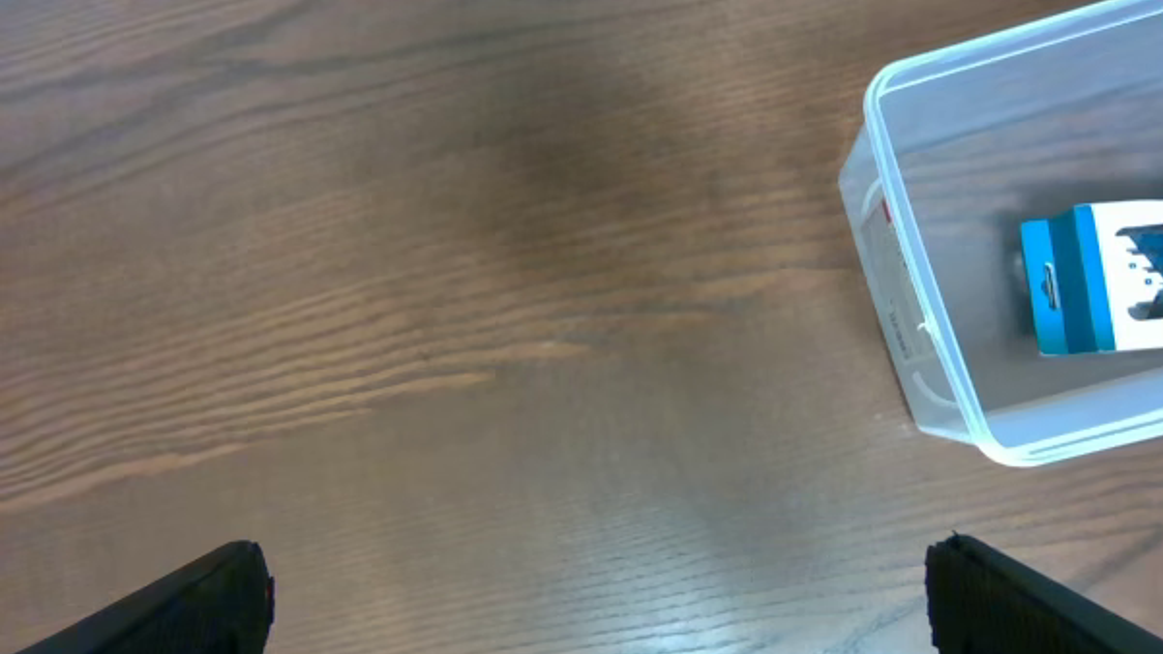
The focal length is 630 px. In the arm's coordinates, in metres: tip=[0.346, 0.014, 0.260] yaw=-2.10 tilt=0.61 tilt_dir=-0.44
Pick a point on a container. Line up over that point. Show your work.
Container: pixel (1069, 113)
Spot straight below the gripper: (651, 477)
Gap right in the image ≈ 0.249 m
Gap up in the image ≈ 0.215 m
Image right, in the arm's axes = (cos(yaw), sin(yaw)) = (cos(-2.10), sin(-2.10)) = (-0.505, -0.863)
Image up, in the arm's axes = (-sin(yaw), cos(yaw)) = (0.863, -0.505)
Move = gap right × image right + gap up × image up = 0.249 × (-0.505, -0.863) + 0.215 × (0.863, -0.505) = (0.060, -0.323) m
Goal = tip + move = (0.346, 0.014) + (0.060, -0.323) = (0.406, -0.309) m
Length of the move = √(0.060² + (-0.323)²) = 0.329 m
Lined up to begin with (within 0.02 m)? 0.329 ≥ 0.02, so no
